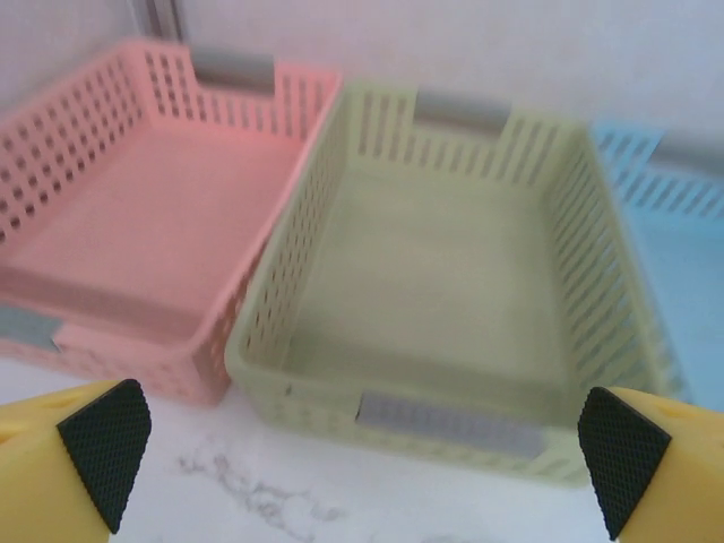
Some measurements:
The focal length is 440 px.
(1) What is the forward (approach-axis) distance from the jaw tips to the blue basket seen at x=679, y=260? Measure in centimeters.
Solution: 27.5 centimeters
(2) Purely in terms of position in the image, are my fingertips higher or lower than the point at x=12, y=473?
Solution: higher
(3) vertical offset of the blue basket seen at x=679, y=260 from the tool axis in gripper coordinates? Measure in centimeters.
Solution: 10.6 centimeters down
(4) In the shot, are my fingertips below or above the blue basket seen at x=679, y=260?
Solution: below
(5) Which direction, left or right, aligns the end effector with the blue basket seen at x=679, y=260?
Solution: right
